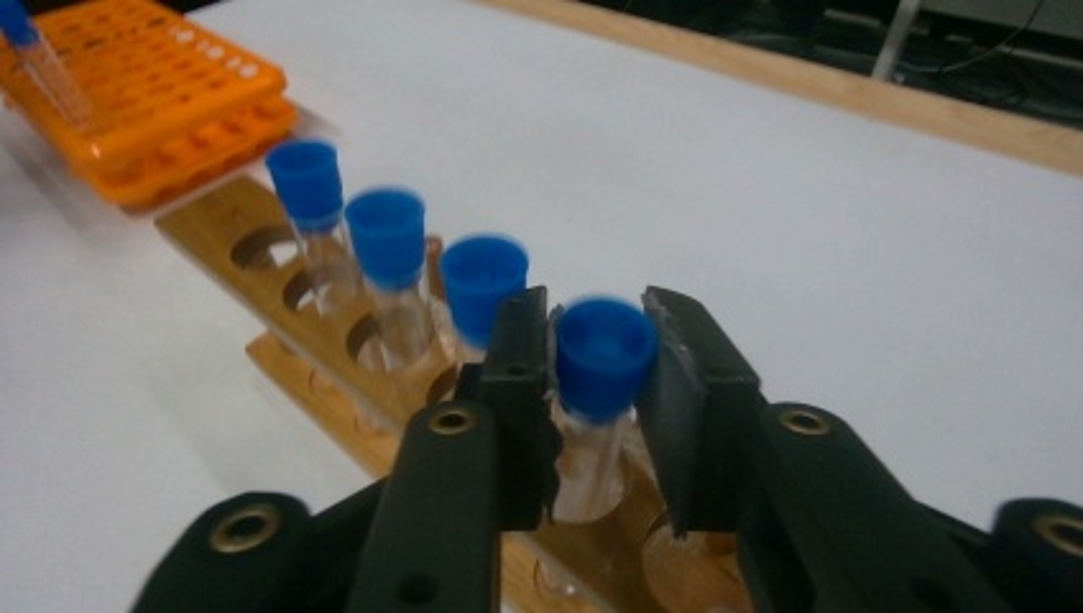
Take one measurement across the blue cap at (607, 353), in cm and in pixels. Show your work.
Actual size ≈ 1.9 cm
Opposite edges: (607, 300), (607, 420)
Size in the image = 420 - 300 = 120 px
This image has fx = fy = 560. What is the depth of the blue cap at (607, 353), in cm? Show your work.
Distance from the camera = focal length * actual size / size in the image = 560 * 1.9 / 120 = 8.9 cm
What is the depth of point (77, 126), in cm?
30.5
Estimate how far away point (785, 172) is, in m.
0.324
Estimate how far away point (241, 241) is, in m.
0.176
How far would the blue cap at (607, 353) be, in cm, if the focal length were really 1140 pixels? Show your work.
Distance from the camera = focal length * actual size / size in the image = 1140 * 1.9 / 120 = 18.1 cm
